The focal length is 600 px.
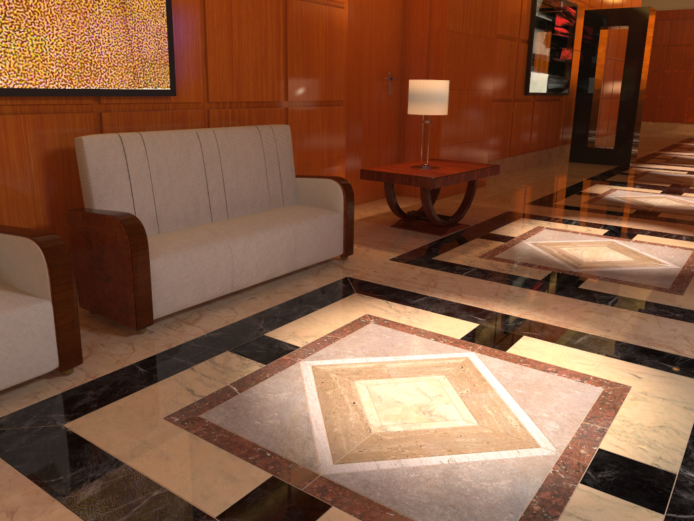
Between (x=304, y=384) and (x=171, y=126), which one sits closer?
(x=304, y=384)

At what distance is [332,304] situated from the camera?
11.2ft

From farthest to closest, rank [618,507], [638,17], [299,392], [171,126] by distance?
1. [638,17]
2. [171,126]
3. [299,392]
4. [618,507]

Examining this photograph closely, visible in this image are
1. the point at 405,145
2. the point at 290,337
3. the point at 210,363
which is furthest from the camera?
the point at 405,145

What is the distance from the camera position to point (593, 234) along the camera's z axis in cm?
520

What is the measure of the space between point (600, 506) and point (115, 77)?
312 cm

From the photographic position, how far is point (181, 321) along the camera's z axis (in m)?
3.14

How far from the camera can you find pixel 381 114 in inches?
254

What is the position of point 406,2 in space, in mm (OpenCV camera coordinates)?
(641, -2500, 6419)

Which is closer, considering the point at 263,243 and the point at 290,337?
the point at 290,337

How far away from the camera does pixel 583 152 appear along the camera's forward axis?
33.8ft

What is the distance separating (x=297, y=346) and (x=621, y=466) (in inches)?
57.5

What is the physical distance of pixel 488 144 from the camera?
757 centimetres

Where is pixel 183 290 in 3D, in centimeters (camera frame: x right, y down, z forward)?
(-84, 28, 309)

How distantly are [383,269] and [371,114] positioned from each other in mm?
2645

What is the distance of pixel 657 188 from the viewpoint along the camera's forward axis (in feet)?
25.3

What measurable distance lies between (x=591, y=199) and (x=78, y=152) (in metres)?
5.67

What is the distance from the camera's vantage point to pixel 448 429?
2185 millimetres

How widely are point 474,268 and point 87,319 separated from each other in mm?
2473

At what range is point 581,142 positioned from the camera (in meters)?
10.3

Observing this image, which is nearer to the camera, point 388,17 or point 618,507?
point 618,507

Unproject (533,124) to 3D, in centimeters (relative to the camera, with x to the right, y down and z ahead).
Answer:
(287, -172, 924)

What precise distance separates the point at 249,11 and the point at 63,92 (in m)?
1.56
